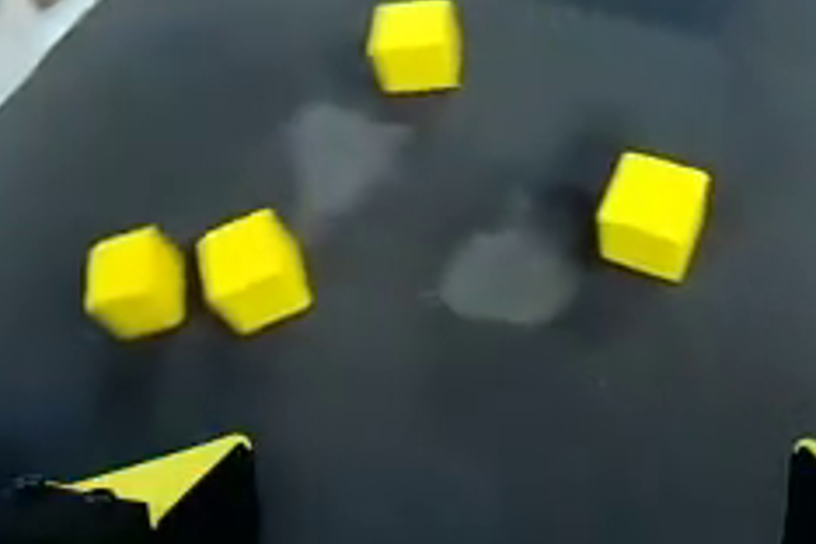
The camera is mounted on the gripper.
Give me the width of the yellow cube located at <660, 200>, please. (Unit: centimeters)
That'd be about 3.4 cm.
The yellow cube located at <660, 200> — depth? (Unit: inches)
9.9 in.
